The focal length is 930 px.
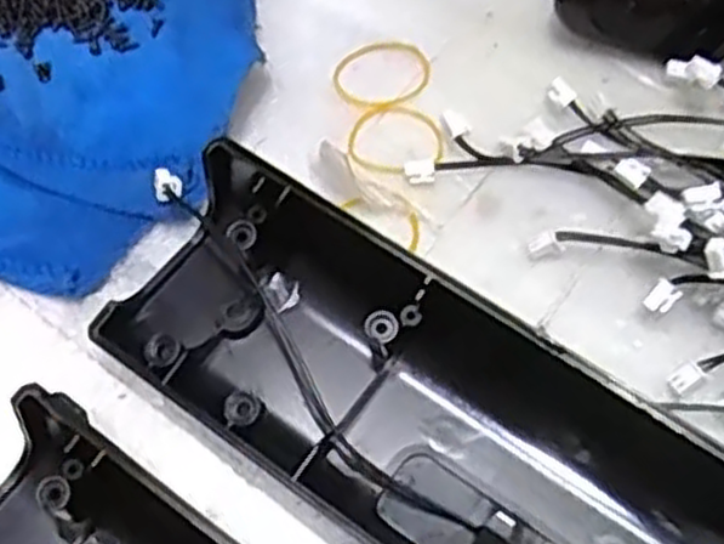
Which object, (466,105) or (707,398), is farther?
(466,105)

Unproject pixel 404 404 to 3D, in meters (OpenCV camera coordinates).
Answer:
(0.012, 0.037, 0.263)

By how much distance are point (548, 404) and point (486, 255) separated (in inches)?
1.97

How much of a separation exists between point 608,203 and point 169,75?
154 millimetres

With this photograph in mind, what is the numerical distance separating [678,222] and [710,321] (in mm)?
33

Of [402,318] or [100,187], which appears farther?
[100,187]

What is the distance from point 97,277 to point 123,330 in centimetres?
3.2

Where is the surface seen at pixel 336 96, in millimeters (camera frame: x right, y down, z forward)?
(-9, -60, 317)

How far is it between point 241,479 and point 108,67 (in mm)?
153

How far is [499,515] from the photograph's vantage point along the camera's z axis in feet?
0.83

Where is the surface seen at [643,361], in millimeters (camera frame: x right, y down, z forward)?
(84, 26, 280)

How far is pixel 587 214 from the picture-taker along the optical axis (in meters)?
0.30

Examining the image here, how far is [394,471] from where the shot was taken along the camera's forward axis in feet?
0.84

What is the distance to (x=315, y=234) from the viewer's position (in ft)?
0.92

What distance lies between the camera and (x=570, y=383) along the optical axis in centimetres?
27.9

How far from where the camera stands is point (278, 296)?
0.28 m

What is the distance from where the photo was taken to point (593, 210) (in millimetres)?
302

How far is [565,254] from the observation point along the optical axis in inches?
11.52

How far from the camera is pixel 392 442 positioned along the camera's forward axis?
0.26 metres

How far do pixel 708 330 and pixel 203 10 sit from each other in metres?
0.19

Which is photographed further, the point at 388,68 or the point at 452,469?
the point at 388,68
